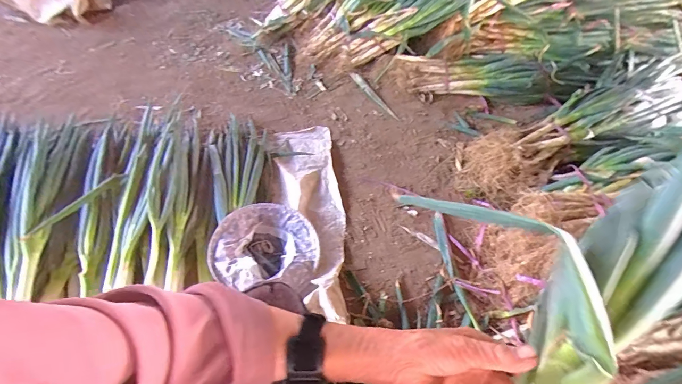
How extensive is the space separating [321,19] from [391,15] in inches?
13.81

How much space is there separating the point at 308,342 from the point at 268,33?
1510mm

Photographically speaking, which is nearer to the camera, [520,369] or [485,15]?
[520,369]

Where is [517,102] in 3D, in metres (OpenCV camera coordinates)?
(0.718, -0.363, 1.306)

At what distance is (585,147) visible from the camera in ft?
3.491

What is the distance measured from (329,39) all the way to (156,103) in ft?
2.589

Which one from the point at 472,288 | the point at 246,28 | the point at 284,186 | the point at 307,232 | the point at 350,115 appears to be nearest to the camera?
the point at 472,288

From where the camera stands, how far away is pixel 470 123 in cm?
124.5

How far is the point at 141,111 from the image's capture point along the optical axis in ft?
4.147

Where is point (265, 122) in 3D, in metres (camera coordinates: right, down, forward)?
(-0.300, -0.277, 1.268)

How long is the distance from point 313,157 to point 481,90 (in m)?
0.749

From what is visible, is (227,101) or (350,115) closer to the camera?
(350,115)

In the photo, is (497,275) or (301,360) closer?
(301,360)

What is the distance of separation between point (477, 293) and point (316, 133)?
0.762 meters

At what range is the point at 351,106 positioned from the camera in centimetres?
131.1

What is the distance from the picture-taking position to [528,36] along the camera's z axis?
4.420ft

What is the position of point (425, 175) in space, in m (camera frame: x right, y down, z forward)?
(0.287, -0.055, 1.087)

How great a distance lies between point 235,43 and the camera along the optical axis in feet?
5.179

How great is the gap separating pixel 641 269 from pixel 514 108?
116.3 cm

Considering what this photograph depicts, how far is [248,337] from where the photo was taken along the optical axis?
0.300m

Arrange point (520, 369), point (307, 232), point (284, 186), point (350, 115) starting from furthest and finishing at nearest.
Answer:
point (350, 115), point (284, 186), point (307, 232), point (520, 369)

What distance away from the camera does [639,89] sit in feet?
3.621

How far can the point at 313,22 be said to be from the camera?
1.530m
